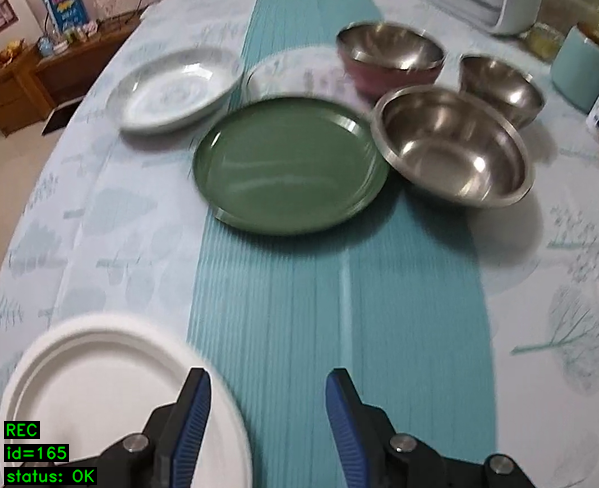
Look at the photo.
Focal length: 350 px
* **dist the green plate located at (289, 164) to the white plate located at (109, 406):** 25.5cm
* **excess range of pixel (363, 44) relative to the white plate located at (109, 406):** 14.6cm
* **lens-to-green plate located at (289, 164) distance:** 31.0cm
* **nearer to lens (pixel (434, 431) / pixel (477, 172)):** Pixel (434, 431)
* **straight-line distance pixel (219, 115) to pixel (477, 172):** 28.1cm
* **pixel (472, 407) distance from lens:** 20.2cm
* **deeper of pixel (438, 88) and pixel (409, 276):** Pixel (438, 88)
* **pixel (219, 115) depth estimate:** 36.5cm
